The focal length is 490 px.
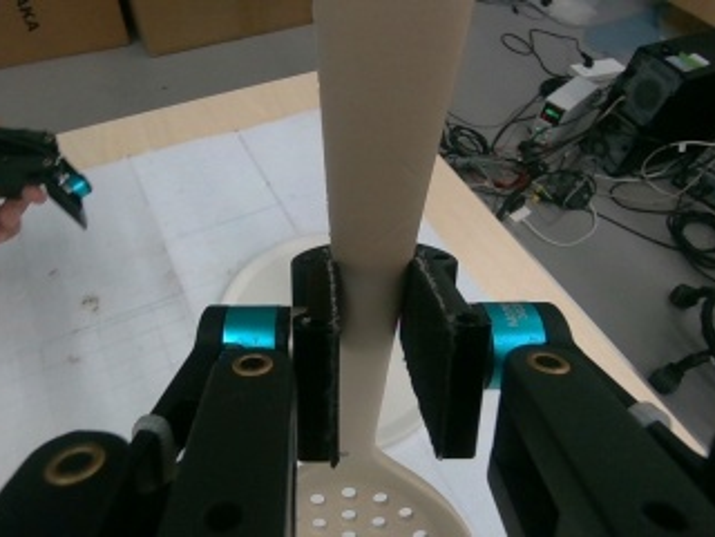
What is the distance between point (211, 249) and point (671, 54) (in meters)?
1.47

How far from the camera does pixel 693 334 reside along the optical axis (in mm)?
1308

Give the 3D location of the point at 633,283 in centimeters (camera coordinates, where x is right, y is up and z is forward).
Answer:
(74.8, -4.0, 138.4)

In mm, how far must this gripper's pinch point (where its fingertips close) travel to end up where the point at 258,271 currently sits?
345

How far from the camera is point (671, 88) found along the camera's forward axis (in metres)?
1.36

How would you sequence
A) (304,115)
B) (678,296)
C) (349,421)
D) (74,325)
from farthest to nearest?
(678,296)
(304,115)
(74,325)
(349,421)

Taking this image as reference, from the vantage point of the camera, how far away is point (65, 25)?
155.7cm

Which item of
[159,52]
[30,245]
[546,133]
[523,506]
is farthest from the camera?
[159,52]

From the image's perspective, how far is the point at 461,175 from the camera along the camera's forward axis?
1.52 metres

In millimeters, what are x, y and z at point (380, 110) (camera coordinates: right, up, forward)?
(3, 22, 67)

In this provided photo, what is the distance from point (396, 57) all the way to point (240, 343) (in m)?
0.05

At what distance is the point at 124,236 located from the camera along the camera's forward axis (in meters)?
0.46

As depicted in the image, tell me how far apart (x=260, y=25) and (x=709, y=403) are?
6.063ft

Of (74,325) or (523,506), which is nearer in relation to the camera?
(523,506)

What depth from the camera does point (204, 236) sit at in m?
0.47

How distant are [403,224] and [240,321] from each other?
33mm

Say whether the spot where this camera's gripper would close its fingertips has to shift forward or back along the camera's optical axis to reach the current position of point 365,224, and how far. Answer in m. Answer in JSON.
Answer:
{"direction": "back", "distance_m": 0.028}

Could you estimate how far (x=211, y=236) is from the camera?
1.562ft

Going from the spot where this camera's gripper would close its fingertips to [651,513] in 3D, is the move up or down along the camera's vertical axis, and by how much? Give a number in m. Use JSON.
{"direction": "down", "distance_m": 0.016}

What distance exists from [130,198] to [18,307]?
0.15 metres

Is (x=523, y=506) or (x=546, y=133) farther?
(x=546, y=133)

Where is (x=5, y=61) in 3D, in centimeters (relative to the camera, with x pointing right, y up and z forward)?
(-119.5, 70.3, 154.4)

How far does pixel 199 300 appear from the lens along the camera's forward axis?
1.418 feet

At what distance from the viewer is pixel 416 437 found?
15.19 inches

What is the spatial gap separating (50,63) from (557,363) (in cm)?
202.9

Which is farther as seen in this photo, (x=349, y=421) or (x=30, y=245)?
(x=30, y=245)

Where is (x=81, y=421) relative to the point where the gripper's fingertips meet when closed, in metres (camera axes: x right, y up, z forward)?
(-0.213, -0.112, 0.245)
